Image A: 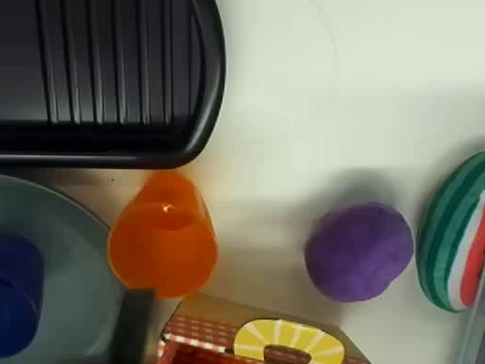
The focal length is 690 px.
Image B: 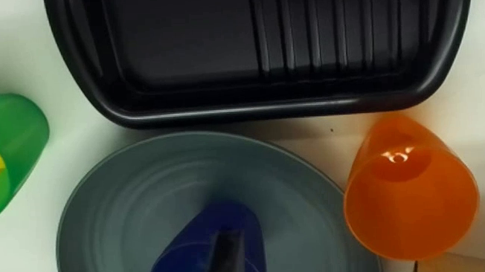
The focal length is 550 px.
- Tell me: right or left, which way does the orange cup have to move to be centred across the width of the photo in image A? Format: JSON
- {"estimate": "right"}
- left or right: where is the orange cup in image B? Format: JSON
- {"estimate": "right"}
